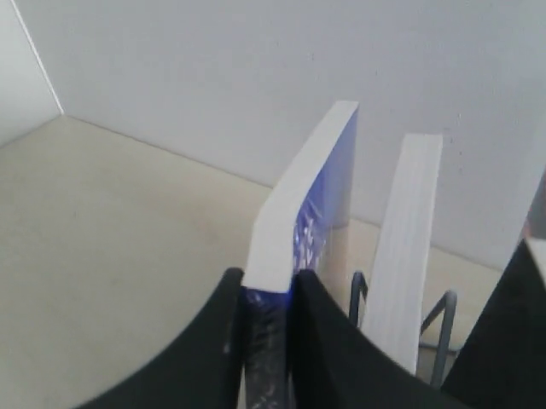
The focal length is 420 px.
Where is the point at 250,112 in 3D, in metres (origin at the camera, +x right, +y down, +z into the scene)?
(-0.024, -0.082, 0.468)

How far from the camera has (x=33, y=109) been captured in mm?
684

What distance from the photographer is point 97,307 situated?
1.343 feet

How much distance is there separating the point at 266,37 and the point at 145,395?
0.377 meters

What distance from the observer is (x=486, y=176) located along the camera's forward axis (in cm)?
35.0

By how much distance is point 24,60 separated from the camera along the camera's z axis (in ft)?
2.121

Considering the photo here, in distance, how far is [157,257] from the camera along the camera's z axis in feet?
1.488

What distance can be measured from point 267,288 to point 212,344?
22 millimetres

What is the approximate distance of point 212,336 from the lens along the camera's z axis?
0.265 ft

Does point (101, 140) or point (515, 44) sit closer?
point (515, 44)

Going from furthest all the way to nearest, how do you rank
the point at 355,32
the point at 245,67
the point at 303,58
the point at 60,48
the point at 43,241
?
the point at 60,48 → the point at 43,241 → the point at 245,67 → the point at 303,58 → the point at 355,32

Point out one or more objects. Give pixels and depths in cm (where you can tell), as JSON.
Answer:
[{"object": "rack", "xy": [444, 336], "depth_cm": 35.3}, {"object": "blue book", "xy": [322, 200]}]

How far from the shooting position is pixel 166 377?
6.7 cm

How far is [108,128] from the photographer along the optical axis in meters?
0.677

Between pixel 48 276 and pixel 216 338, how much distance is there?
17.13 inches

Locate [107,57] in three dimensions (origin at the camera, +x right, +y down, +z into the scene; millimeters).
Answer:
(-220, -173, 566)

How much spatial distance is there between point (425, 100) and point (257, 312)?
0.295 metres

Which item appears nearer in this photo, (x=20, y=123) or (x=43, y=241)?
(x=43, y=241)
